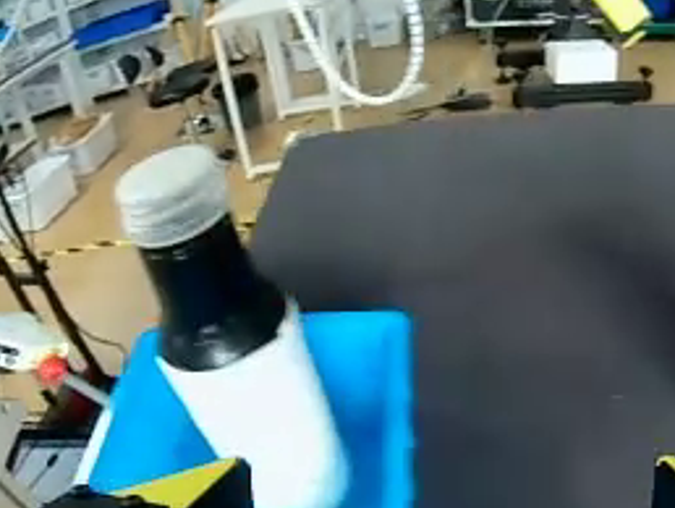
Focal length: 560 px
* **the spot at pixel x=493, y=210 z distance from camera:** 19.4 inches
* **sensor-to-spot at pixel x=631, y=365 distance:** 12.6 inches
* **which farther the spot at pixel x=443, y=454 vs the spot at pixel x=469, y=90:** the spot at pixel x=469, y=90
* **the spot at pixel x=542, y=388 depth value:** 12.7 inches
